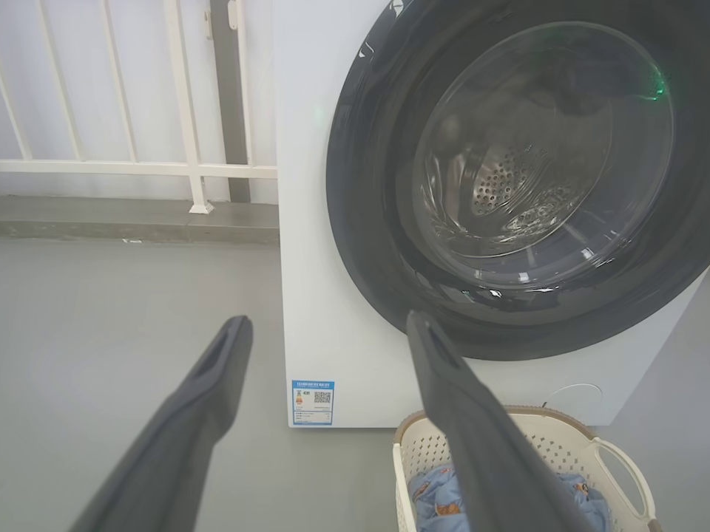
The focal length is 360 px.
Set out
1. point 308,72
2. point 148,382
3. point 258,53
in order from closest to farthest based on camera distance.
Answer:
point 308,72 < point 148,382 < point 258,53

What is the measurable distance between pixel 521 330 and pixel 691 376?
0.67m

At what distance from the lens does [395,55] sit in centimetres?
33.4

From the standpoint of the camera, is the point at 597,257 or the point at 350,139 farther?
the point at 597,257

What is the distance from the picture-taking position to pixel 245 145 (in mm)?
1129

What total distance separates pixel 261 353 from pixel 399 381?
351 millimetres

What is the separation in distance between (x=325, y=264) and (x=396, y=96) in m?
0.20

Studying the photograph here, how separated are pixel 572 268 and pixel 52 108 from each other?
1372mm

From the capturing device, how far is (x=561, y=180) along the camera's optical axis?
1.531ft

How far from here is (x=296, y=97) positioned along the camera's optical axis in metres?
0.37

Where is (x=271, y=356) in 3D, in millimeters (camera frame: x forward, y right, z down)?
(775, -180, 198)

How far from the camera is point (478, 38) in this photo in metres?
0.35

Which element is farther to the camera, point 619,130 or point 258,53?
point 258,53

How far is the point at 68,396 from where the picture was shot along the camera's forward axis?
632mm

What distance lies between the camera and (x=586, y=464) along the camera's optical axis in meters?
0.49

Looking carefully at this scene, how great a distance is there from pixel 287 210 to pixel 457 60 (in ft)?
0.74

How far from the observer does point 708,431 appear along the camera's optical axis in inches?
26.65

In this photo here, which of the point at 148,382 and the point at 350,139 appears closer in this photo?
the point at 350,139

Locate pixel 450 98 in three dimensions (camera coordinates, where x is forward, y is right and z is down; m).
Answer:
(0.392, 0.099, -0.174)

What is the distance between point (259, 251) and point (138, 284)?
38.0 cm

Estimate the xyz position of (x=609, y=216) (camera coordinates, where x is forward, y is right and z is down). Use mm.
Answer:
(481, 327, -64)

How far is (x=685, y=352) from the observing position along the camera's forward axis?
0.90 meters

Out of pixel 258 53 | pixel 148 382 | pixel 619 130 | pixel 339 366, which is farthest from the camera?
pixel 258 53
